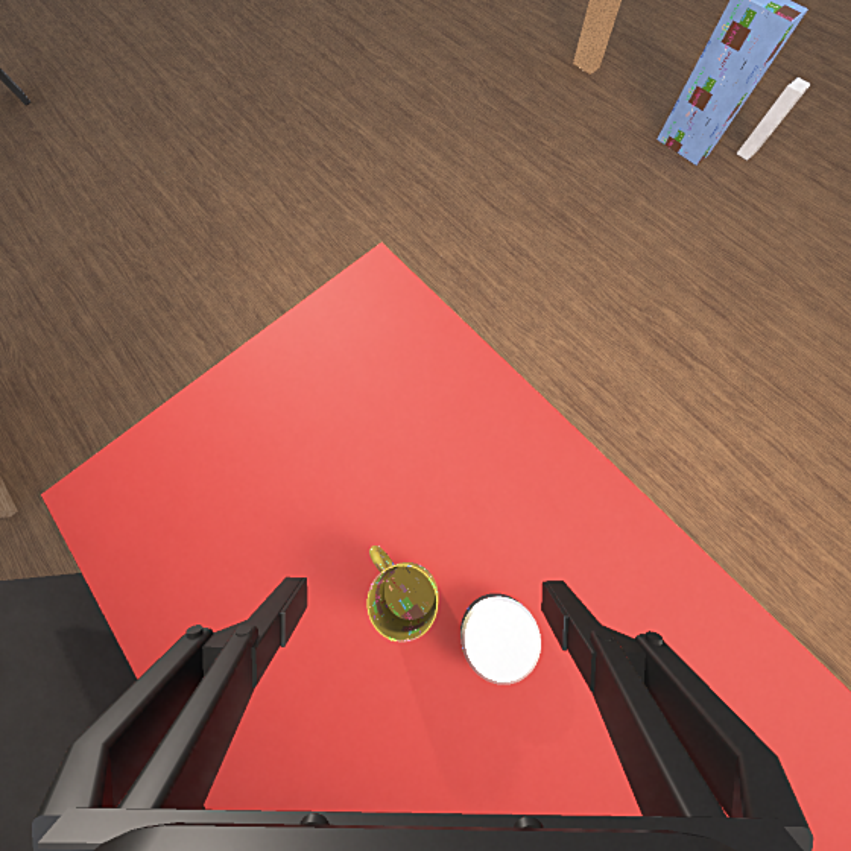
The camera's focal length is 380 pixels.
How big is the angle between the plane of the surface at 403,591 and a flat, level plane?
about 0 degrees
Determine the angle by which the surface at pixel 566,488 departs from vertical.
about 90 degrees
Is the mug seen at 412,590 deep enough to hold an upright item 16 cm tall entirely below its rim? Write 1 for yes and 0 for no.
0
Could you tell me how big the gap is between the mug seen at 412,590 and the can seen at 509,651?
about 3 cm
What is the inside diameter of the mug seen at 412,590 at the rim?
about 7 cm
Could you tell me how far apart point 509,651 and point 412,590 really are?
about 12 cm
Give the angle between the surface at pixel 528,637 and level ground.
about 1 degree
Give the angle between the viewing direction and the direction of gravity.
about 17 degrees
